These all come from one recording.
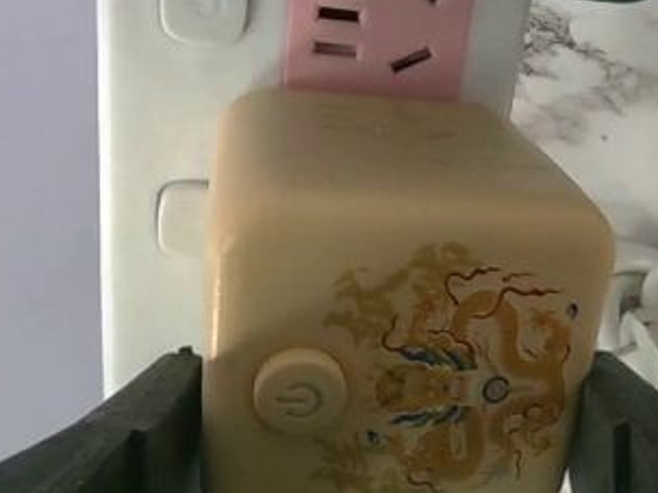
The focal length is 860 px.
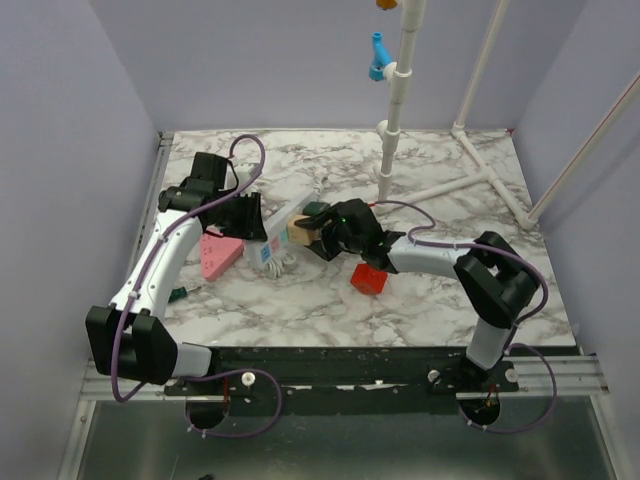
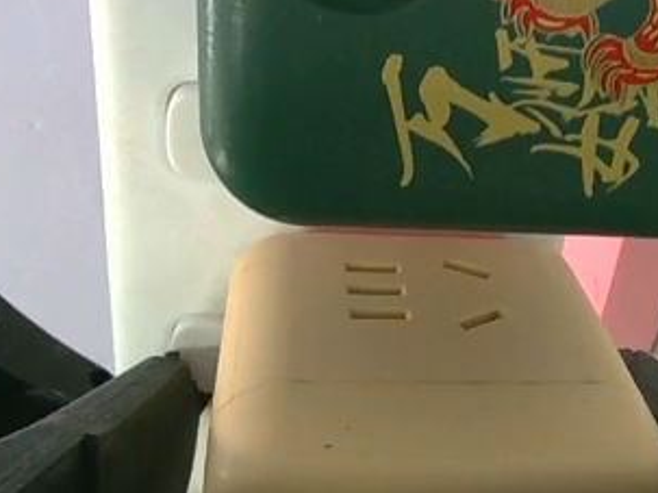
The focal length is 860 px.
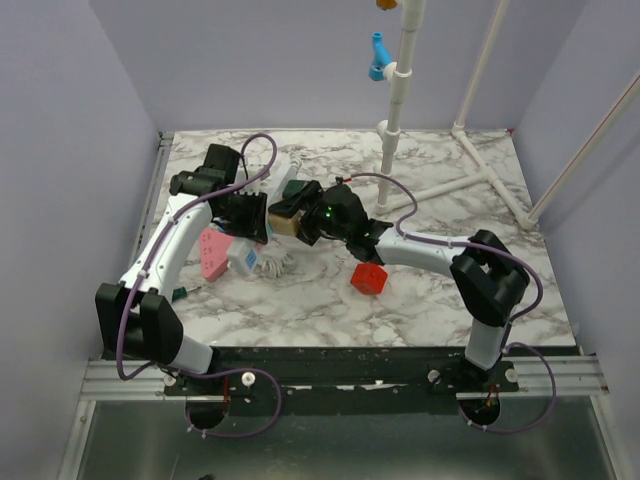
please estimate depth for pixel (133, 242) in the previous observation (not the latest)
5.6 inches

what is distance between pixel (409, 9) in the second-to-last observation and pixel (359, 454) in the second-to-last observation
1.9 inches

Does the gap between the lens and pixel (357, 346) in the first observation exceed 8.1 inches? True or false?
false

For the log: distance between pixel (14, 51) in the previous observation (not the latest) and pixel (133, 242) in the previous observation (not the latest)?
17.5 inches

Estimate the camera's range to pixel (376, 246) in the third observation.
5.0 inches

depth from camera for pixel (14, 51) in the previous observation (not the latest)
21.3 inches

